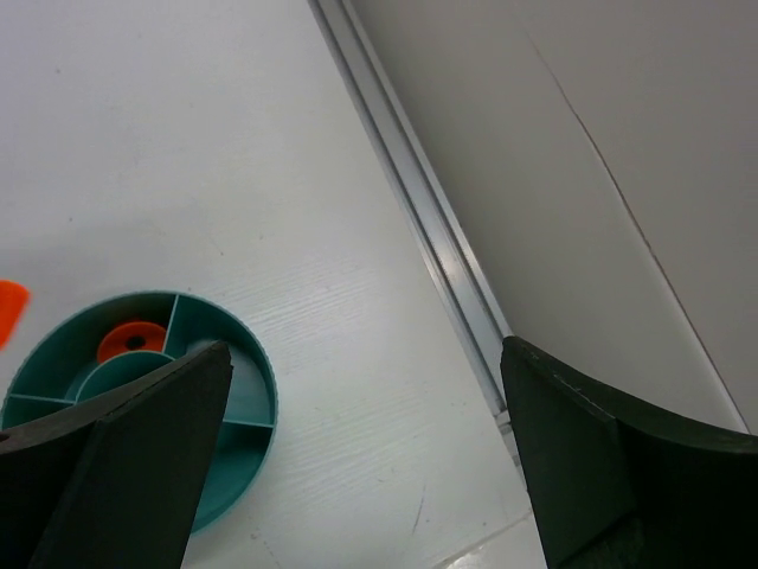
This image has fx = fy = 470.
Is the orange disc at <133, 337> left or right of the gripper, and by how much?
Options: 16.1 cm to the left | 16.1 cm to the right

16.1 cm to the left

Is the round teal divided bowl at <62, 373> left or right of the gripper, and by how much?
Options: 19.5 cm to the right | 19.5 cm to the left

19.5 cm to the left

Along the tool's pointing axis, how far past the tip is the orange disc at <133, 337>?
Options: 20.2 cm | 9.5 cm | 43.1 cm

9.5 cm

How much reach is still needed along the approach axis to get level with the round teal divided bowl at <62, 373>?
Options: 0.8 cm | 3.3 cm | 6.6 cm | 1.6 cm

6.6 cm

